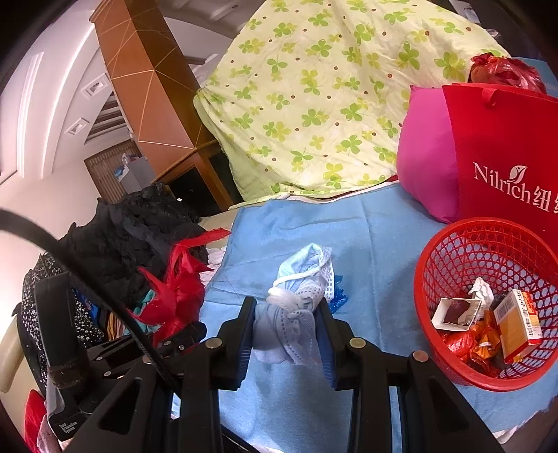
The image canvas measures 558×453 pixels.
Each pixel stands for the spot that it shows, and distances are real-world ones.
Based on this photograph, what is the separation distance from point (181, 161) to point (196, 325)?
107.9cm

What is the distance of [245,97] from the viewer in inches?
35.89

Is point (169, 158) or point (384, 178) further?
point (169, 158)

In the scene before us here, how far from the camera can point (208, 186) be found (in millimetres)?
1085

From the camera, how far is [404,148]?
20.64 inches

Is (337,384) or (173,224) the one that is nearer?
(337,384)

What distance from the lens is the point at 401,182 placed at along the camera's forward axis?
0.613m

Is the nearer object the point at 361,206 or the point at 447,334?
the point at 447,334

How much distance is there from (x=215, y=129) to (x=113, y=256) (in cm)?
83.9

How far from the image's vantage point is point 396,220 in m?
0.521

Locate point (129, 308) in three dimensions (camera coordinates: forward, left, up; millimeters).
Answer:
(584, 535, -217)

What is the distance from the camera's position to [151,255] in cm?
70.2

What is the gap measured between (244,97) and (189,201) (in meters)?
0.681

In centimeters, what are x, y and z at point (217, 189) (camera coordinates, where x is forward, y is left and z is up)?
(108.4, 35.0, 30.4)

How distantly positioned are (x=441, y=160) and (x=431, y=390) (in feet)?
1.630

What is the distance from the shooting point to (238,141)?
965 mm

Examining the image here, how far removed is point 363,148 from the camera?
0.834 meters
